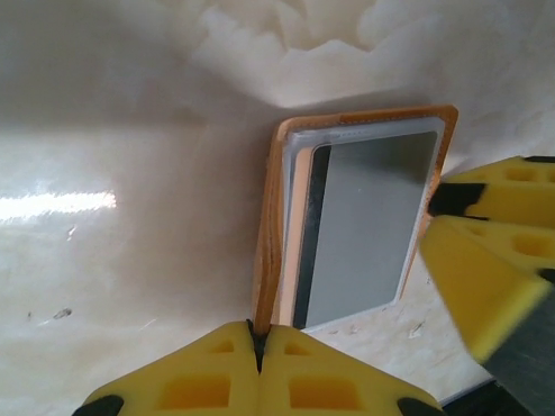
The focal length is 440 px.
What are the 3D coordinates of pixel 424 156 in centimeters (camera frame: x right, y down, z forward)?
(5.7, -2.0, 17.4)

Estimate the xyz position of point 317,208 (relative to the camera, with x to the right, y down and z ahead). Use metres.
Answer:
(0.014, 0.000, 0.159)

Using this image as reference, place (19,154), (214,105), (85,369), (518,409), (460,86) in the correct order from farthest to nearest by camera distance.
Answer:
(518,409), (460,86), (85,369), (214,105), (19,154)

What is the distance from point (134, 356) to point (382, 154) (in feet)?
0.39

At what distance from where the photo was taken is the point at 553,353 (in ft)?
0.40

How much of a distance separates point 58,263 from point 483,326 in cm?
12.4

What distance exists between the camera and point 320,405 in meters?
0.07

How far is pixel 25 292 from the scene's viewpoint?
0.13 meters

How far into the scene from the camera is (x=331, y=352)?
79 mm

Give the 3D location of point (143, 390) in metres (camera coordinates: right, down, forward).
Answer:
(-0.020, 0.027, 0.065)

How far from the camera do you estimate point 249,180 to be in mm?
152

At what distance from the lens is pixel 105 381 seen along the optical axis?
0.16m

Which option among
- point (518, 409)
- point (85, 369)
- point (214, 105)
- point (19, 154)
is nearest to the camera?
point (19, 154)

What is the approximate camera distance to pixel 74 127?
0.369ft

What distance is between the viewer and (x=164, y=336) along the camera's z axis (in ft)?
0.55

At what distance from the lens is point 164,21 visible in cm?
11.1

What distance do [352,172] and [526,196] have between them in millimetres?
58

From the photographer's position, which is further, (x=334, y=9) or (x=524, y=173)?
(x=524, y=173)

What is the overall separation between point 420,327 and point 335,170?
0.557 ft

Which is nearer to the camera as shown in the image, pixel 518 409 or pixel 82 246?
pixel 82 246

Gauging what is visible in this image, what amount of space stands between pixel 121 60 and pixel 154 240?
0.192 feet

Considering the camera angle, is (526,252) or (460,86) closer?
(526,252)
